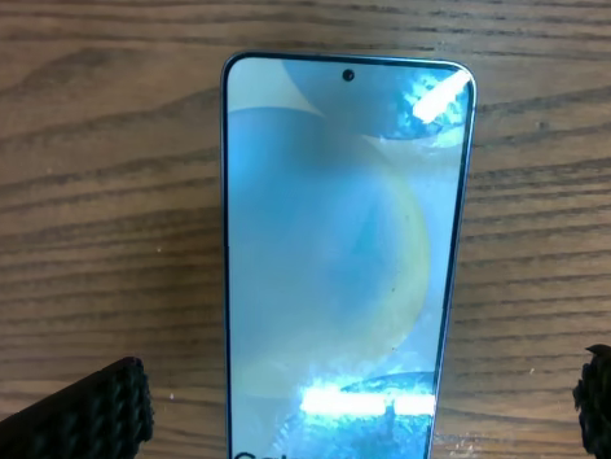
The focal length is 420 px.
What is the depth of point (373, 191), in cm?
12.9
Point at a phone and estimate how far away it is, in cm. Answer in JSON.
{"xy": [346, 126], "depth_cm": 12.5}
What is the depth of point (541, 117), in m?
0.133
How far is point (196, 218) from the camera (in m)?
0.142
